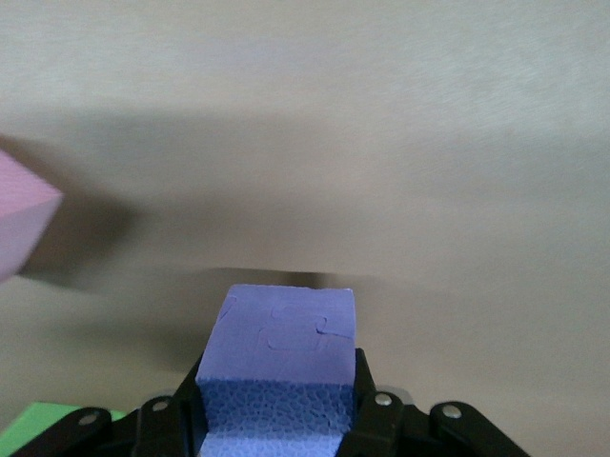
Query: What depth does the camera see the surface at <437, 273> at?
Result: 20.3 cm.
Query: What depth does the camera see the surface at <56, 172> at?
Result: 19.4 cm.
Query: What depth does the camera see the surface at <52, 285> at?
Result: 21.6 cm.
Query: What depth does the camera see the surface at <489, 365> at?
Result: 22.0 cm.
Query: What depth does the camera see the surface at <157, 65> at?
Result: 17.6 cm.
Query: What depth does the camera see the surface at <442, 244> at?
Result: 19.7 cm.
